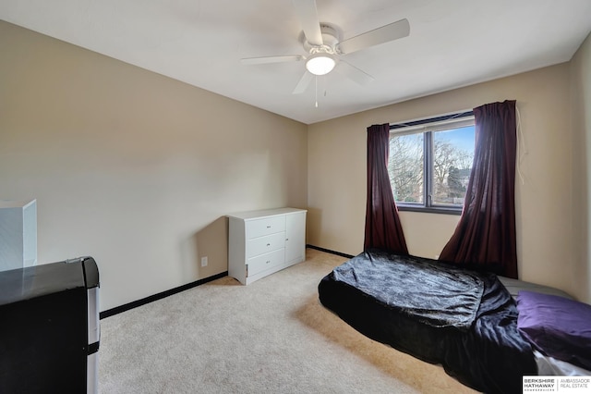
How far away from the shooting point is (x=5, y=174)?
1631mm

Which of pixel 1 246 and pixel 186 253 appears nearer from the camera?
pixel 1 246

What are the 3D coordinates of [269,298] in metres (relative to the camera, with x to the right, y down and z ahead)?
(-0.29, 1.12, 2.43)

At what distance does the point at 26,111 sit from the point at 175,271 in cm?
185

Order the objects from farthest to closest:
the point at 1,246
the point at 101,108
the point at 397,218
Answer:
1. the point at 397,218
2. the point at 101,108
3. the point at 1,246

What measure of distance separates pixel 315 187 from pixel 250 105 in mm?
1798

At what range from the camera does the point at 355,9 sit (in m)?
1.46

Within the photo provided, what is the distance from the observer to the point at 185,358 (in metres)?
1.61

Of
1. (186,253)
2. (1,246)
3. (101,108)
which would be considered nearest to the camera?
(1,246)

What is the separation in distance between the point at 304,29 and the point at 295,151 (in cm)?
265

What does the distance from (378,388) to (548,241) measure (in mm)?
2240

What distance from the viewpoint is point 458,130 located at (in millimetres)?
2691

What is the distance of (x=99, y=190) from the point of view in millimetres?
1999

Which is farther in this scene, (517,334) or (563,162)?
(563,162)

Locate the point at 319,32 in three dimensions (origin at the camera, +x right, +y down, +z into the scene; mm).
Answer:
(151, -1049, 1408)

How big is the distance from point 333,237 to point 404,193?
1.37 m

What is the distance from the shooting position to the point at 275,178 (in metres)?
3.65

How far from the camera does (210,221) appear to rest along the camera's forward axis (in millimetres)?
2795

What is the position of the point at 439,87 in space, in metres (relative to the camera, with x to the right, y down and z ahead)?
(1.70, -1.29, 2.60)

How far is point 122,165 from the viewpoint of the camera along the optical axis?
6.95 ft

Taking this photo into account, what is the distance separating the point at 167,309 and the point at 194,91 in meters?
2.41

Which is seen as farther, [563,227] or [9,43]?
[563,227]

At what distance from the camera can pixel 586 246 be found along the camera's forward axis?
1.79 m
